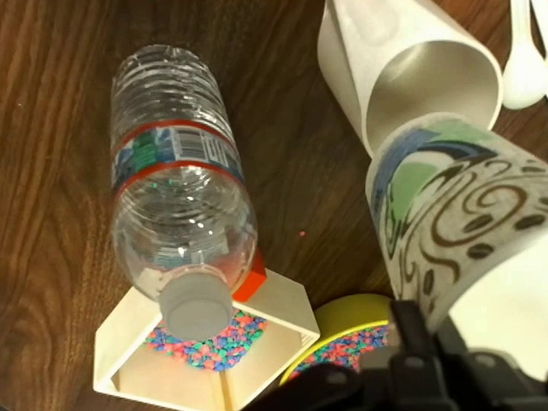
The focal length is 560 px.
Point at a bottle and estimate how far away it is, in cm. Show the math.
Position in the image: (182, 231)
Edges: (113, 192), (246, 192)
Size in the image = 246 - 113 = 133 px
Physical size ≈ 5.7 cm
Distance from the camera = focal length * physical size / size in the image = 560 * 5.7 / 133 = 24.0 cm
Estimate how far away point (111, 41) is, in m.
0.329
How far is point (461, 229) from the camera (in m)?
0.158
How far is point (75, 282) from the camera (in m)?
0.447
